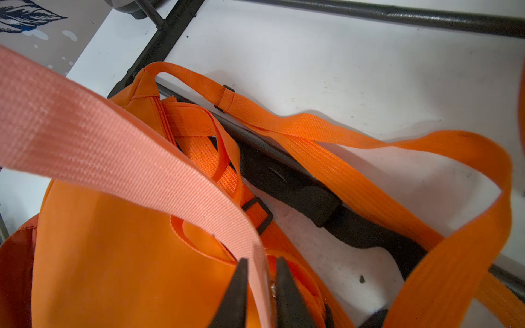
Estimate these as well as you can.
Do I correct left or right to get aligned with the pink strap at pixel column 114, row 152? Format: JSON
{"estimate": "left"}
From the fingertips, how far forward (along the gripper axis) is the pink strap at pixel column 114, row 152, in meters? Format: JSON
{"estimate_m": 0.019}
